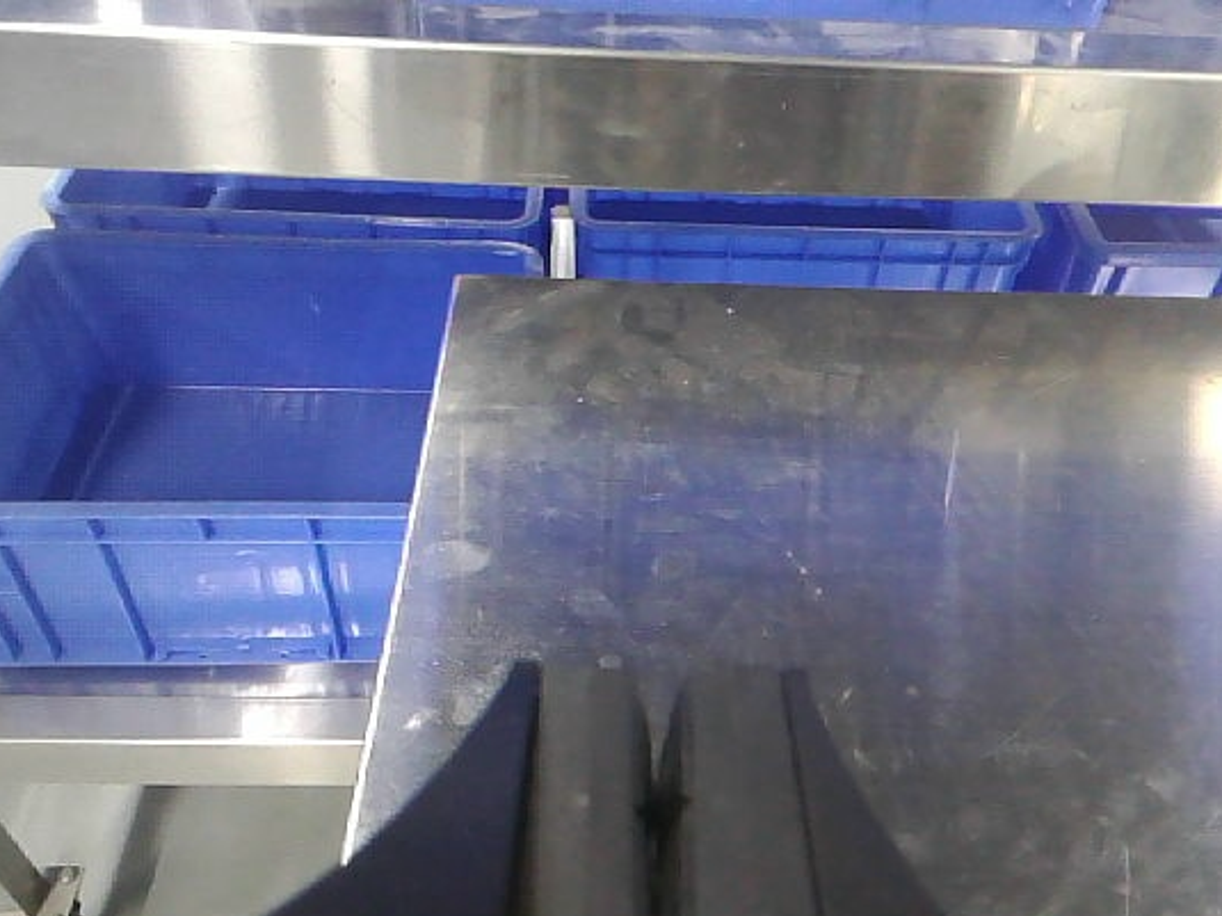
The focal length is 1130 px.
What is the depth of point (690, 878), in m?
0.086
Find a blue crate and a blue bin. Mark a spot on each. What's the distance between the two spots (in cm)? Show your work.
Blue crate: at (172, 423), depth ≈ 103.5 cm
Blue bin: at (85, 199), depth ≈ 107.5 cm
Difference across the image ≈ 23.5 cm
Depth difference = 107.5 − 103.5 = 4.0 cm
Total distance = √(difference across the image² + depth difference²) = √(23.5² + 4.0²) = 23.8 cm
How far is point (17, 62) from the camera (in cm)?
40.3
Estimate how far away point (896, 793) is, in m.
0.317
